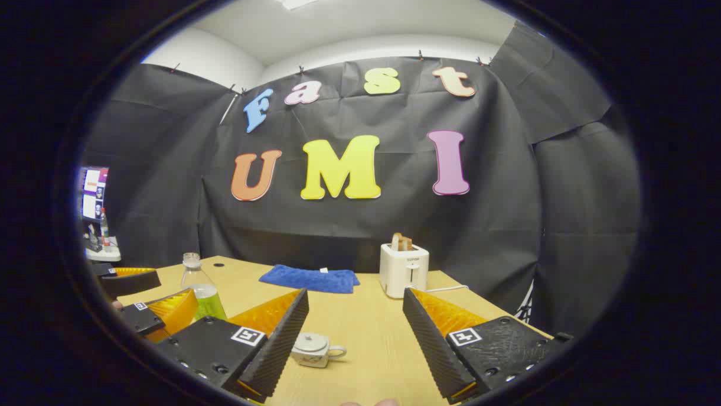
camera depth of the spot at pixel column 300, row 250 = 84.4cm
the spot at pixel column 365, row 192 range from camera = 81.1cm
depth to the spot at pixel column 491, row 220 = 67.7cm
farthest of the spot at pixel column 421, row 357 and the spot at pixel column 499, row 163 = the spot at pixel column 499, row 163
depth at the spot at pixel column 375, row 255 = 78.5cm
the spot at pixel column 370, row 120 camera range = 86.9cm
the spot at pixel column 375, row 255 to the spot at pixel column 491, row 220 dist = 52.5cm
